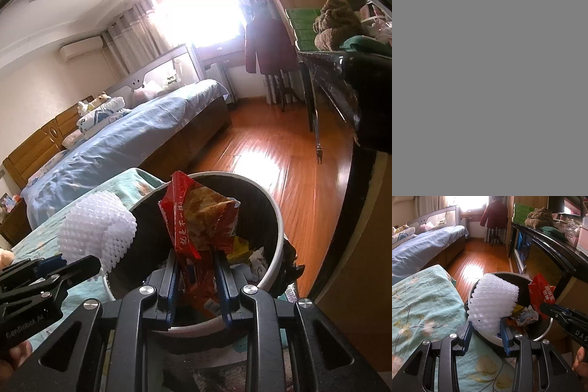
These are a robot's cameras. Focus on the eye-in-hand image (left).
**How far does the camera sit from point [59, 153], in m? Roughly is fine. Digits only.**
1.88

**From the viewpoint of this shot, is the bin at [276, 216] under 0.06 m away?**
no

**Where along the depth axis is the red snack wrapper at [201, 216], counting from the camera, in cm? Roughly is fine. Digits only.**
11

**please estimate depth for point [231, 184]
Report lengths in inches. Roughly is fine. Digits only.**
9

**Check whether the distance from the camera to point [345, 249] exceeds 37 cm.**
no

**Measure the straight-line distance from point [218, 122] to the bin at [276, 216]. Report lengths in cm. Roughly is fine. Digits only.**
159

